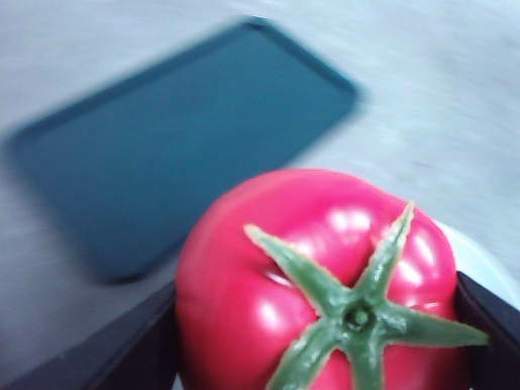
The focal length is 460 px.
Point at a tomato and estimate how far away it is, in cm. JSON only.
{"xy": [293, 333], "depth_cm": 10.1}
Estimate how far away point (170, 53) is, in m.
0.438
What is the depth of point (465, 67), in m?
0.497
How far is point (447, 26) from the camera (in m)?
0.537
